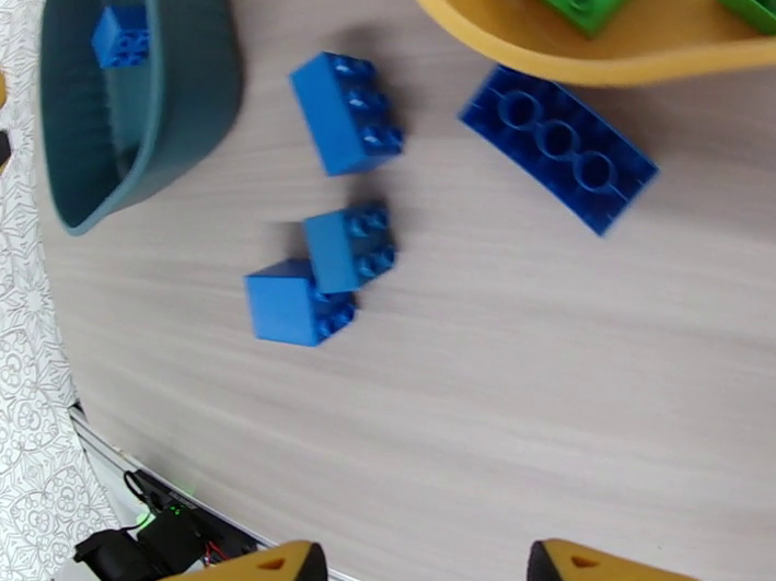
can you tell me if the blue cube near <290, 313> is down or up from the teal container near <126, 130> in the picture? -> down
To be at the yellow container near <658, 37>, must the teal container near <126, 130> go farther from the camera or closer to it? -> closer
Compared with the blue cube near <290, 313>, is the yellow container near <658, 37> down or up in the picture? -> up
